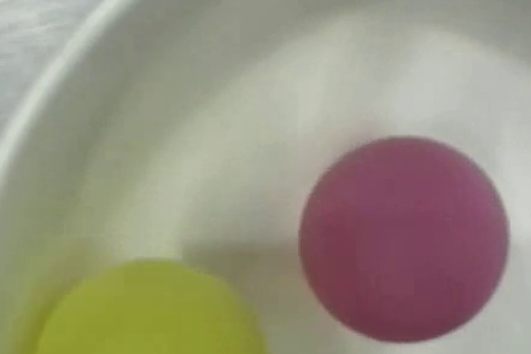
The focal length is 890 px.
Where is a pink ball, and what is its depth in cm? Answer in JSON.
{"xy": [407, 239], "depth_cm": 18.2}
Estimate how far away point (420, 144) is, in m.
0.178
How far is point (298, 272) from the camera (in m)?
0.190
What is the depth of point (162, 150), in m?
0.171
